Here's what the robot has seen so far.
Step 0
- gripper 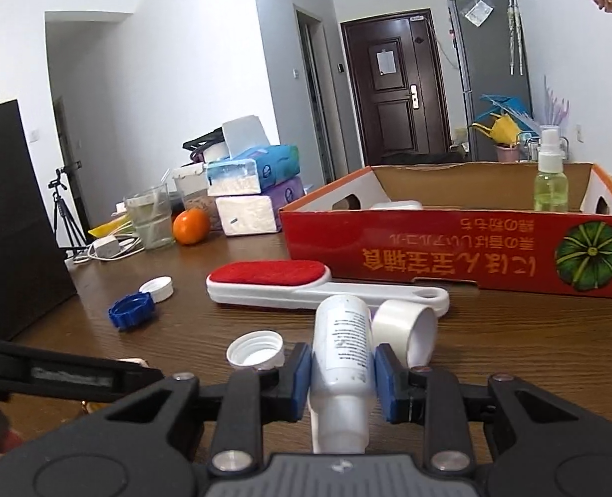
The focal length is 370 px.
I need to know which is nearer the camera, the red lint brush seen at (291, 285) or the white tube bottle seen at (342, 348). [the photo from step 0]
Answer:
white tube bottle
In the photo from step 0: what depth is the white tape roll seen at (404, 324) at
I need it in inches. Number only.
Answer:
7.8
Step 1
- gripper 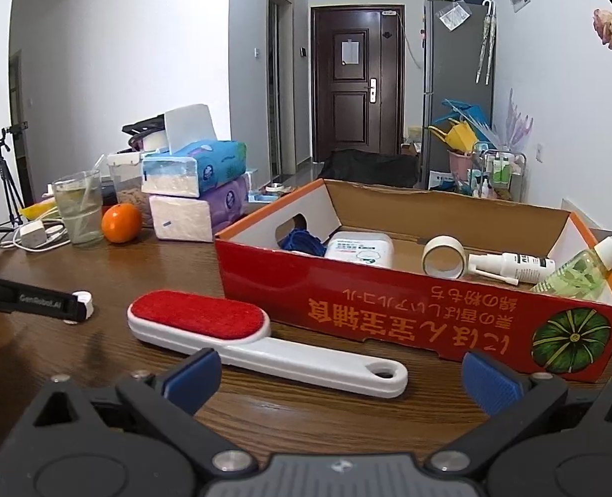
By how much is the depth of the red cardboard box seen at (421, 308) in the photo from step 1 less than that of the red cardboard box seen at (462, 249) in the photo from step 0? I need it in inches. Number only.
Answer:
1.5
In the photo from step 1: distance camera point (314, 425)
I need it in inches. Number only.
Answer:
8.3
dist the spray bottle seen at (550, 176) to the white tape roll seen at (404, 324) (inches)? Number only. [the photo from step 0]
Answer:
7.8
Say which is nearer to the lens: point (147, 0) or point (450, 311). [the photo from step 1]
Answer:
point (450, 311)
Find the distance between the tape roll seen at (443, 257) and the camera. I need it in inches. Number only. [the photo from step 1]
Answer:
14.0
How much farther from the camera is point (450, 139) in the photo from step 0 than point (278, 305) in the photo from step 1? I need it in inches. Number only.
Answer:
158.8
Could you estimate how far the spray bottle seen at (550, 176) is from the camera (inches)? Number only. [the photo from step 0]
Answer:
10.4
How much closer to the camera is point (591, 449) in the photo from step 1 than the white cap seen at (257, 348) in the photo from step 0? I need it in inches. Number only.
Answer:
8.3
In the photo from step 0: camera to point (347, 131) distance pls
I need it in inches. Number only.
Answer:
173.7
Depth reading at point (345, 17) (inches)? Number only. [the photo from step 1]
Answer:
158.4
